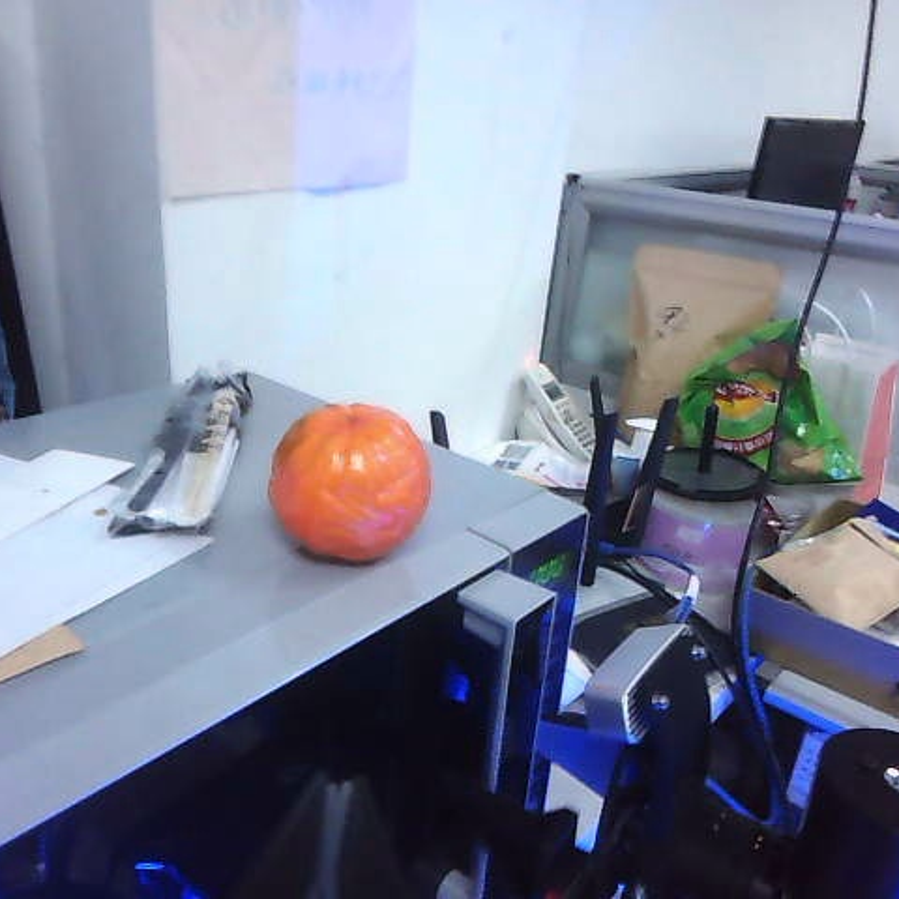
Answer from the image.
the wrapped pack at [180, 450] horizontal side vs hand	left
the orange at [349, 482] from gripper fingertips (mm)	279
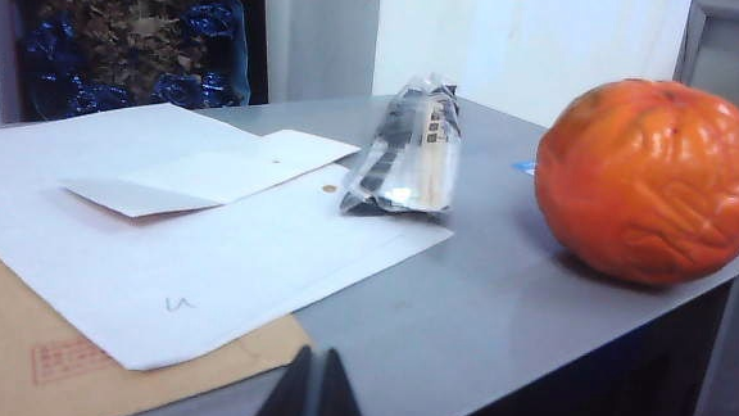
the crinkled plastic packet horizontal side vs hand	right
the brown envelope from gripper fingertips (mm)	89
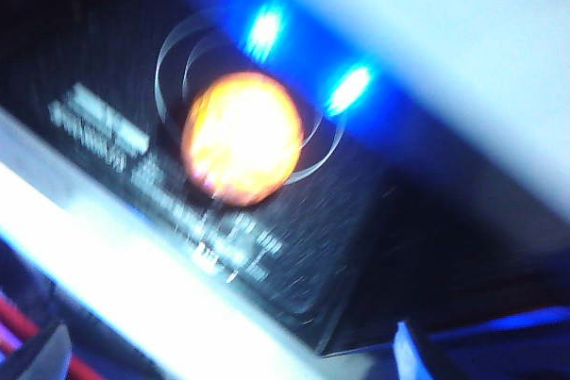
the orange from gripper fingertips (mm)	160
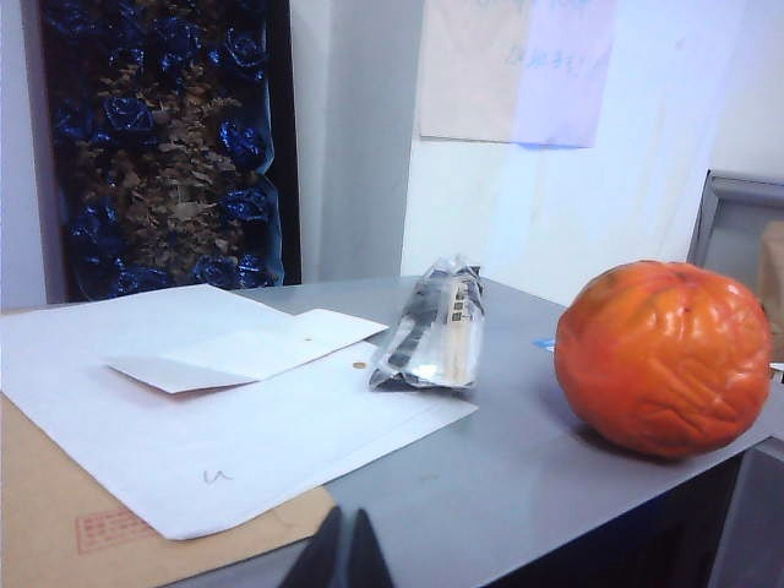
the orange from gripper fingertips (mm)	136
